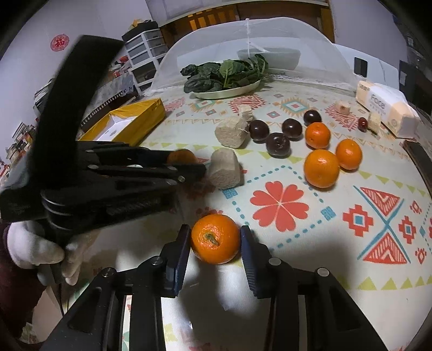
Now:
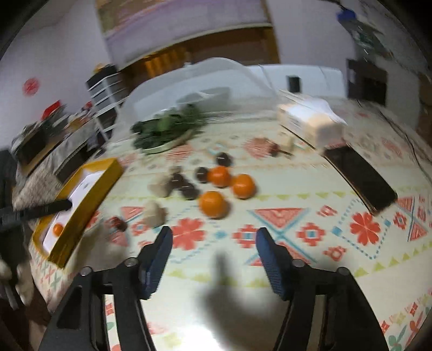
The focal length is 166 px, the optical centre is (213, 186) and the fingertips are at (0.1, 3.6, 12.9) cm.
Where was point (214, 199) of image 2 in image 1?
[327, 160]
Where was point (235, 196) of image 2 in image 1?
[339, 164]
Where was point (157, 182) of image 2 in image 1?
[233, 125]
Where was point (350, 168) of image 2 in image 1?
[428, 168]
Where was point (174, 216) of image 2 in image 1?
[256, 176]
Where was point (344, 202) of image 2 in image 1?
[424, 202]
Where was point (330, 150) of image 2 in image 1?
[412, 143]
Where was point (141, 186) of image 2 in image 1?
[196, 132]
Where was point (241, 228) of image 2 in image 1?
[351, 208]
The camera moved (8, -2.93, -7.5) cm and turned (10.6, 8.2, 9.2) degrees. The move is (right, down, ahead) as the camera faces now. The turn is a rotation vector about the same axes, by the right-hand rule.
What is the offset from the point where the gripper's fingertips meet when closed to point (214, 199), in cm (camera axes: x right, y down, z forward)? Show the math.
Same point in image 1: (327, 160)
Lens distortion: too large to triangulate
Depth ≈ 20.7 cm
Right of the camera = (x − centre x) × depth ÷ focal length = (214 − 213) × 20.7 ÷ 166 = 0.1 cm
Down from the camera = (y − centre y) × depth ÷ focal length = (199 − 186) × 20.7 ÷ 166 = 1.6 cm
Offset = (right, down, depth) − fingertips = (0.1, 1.6, 20.7) − (0.1, 3.6, 12.9) = (0.0, -2.0, 7.8) cm
Between the fingers? no
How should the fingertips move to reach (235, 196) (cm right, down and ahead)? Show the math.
Same point in image 1: (339, 164)
Lens distortion: too large to triangulate
Depth ≈ 24.6 cm
Right of the camera = (x − centre x) × depth ÷ focal length = (235 − 213) × 24.6 ÷ 166 = 3.3 cm
Down from the camera = (y − centre y) × depth ÷ focal length = (196 − 186) × 24.6 ÷ 166 = 1.5 cm
Offset = (right, down, depth) − fingertips = (3.3, 1.5, 24.6) − (0.1, 3.6, 12.9) = (3.2, -2.1, 11.7) cm
Between the fingers? no
